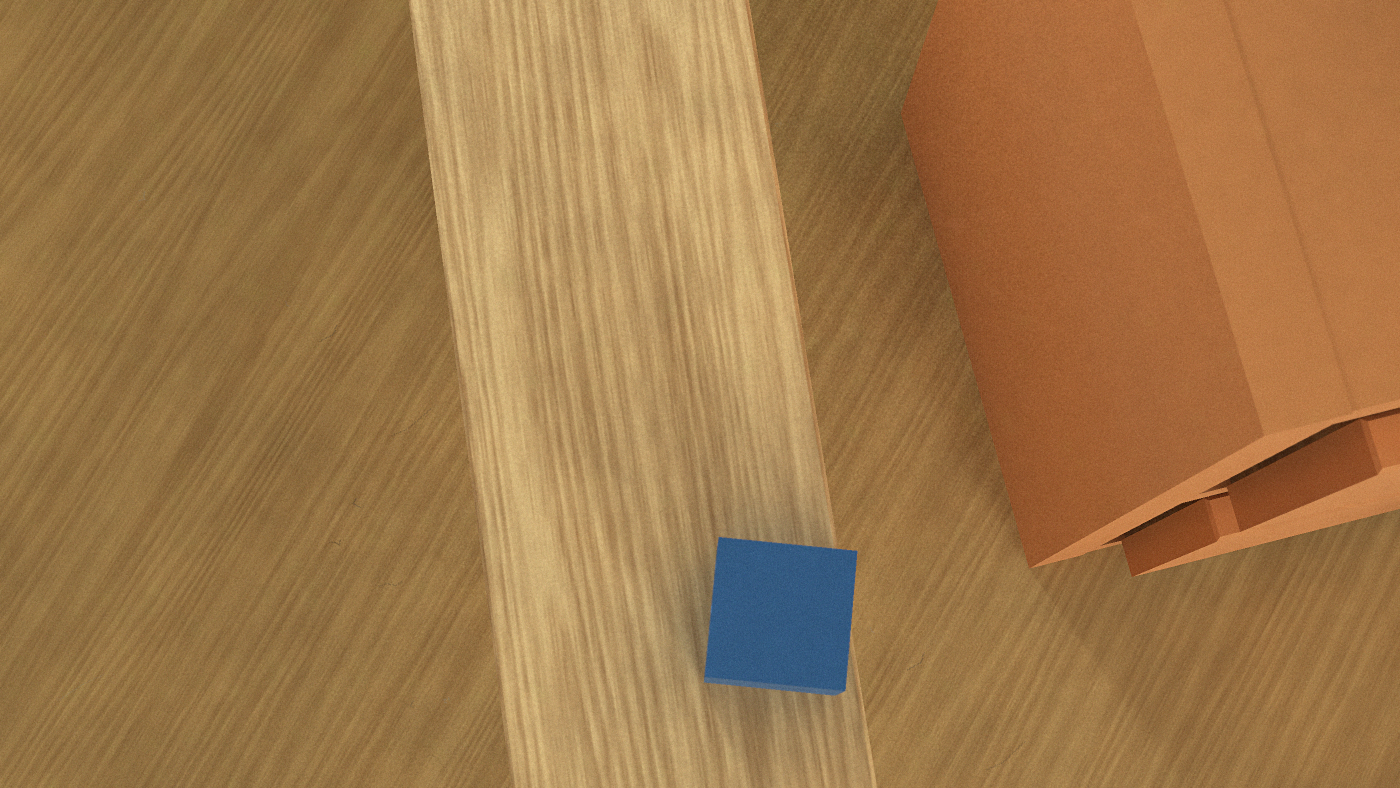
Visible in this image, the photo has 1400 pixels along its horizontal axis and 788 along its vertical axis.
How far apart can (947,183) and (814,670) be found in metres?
0.249

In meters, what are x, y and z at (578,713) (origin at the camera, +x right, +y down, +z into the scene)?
(-0.027, 0.072, 0.448)

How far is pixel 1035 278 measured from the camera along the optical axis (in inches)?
21.39

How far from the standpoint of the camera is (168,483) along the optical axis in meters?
0.654

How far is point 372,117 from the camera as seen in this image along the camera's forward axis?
0.677m

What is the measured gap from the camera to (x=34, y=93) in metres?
0.678

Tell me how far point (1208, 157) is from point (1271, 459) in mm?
107

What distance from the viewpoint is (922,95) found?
0.635m

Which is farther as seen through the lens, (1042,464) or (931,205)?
(931,205)

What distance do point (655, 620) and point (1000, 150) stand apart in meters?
0.177

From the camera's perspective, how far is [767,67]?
0.682 m

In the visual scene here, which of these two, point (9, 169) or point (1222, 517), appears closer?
point (1222, 517)

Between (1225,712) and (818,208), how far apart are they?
21.1 cm

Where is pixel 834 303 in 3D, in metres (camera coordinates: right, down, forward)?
(0.045, -0.030, 0.667)

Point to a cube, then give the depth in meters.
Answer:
(781,616), 0.423 meters

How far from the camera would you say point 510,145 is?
0.472 m

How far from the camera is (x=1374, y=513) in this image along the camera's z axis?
62.0cm

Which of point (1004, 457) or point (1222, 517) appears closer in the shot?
point (1222, 517)
